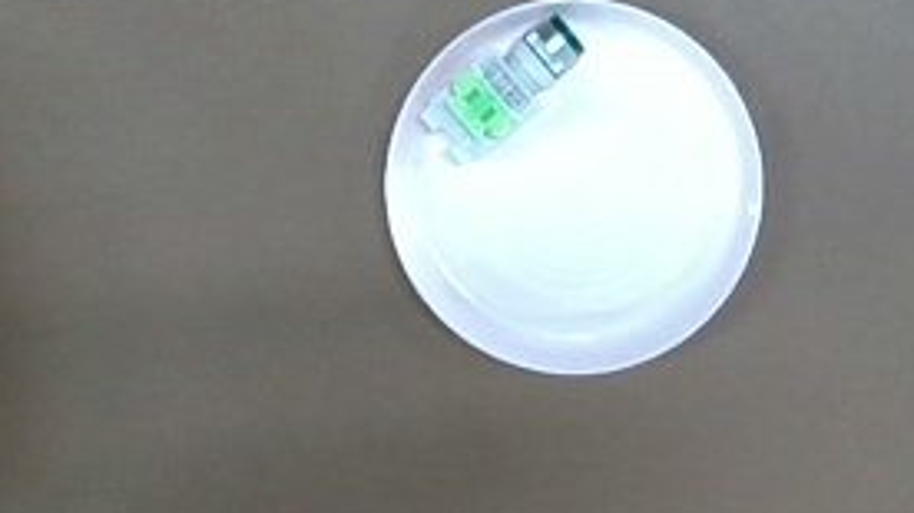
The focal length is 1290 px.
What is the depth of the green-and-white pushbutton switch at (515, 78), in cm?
62.1
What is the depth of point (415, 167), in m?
0.639
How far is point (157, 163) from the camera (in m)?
0.650
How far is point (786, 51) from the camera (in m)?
0.635
